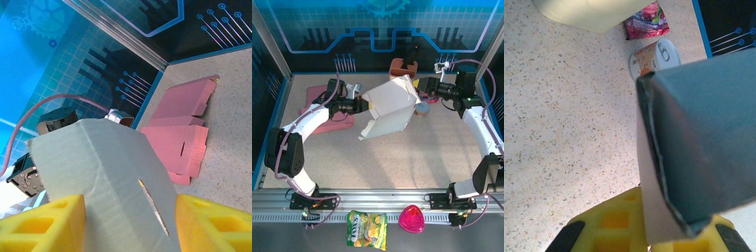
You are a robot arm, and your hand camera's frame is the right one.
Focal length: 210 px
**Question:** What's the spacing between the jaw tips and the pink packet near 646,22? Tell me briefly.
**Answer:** Close to 36.2 cm.

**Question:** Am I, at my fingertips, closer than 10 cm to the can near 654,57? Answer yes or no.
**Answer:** no

